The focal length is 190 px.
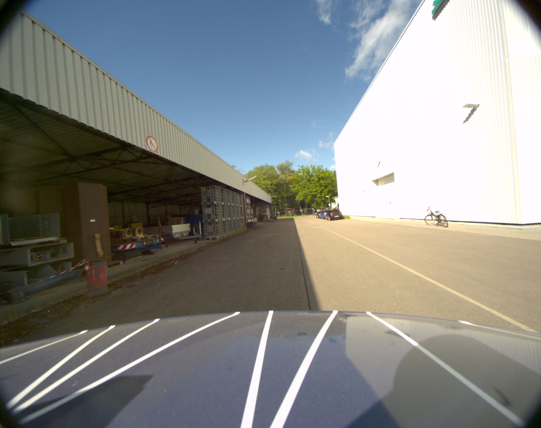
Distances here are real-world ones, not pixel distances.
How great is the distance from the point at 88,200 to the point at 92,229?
0.87m

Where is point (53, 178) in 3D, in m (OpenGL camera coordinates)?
(-13.46, 2.32, -11.71)

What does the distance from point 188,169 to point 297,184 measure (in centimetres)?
4970

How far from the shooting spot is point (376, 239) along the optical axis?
9.30 meters

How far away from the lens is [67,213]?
5414 millimetres

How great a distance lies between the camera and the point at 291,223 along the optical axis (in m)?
25.8

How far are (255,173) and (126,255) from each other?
49390 mm

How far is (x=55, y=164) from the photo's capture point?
950 cm

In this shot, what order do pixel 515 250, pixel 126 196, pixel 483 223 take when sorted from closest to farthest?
pixel 515 250 < pixel 483 223 < pixel 126 196

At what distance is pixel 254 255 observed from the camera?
7697mm

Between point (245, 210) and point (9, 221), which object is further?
point (245, 210)

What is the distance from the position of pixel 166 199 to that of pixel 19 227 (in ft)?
70.5

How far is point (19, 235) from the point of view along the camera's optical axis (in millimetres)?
4895

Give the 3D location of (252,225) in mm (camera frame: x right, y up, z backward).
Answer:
(-1997, -944, -19530)

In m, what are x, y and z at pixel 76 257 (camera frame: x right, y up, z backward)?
(-5.54, -1.18, -5.39)

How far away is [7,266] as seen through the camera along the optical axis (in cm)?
424

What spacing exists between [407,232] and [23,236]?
49.0 feet

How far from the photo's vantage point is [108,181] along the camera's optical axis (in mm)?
14138

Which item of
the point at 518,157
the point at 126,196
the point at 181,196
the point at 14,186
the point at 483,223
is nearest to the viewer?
the point at 518,157

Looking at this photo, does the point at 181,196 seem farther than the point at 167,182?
Yes

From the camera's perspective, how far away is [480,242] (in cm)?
668

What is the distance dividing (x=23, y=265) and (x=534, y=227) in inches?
665

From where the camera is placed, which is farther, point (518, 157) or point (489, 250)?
point (518, 157)
